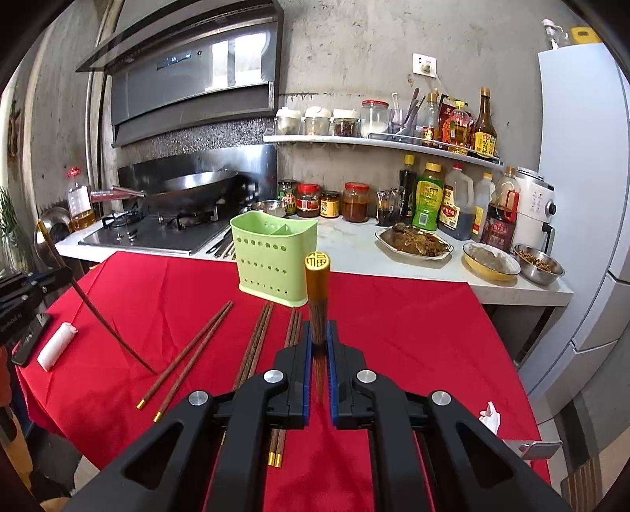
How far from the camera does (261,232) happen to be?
46.0 centimetres

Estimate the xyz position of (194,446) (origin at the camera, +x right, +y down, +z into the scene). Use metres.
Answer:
(-0.029, 0.041, 0.040)

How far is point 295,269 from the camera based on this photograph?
0.384m

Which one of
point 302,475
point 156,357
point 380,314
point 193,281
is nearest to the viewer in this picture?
point 302,475

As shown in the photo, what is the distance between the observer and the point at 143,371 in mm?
260

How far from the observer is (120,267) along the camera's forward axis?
1.639 feet

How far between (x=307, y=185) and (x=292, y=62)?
0.487 metres

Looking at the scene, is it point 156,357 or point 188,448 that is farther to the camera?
point 156,357

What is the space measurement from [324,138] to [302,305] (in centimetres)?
51.5

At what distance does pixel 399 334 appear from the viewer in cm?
35.9

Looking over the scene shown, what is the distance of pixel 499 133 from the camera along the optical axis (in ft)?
2.057

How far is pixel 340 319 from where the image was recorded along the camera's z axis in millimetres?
390

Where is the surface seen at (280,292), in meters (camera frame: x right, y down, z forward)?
(-0.064, 0.040, 0.414)

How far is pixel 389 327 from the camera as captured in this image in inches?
14.67

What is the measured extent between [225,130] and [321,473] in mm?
1027

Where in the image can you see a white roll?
(56,347)

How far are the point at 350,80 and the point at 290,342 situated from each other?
835mm

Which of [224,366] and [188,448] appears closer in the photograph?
[188,448]

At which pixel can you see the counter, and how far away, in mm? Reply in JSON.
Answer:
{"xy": [354, 244], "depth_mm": 661}
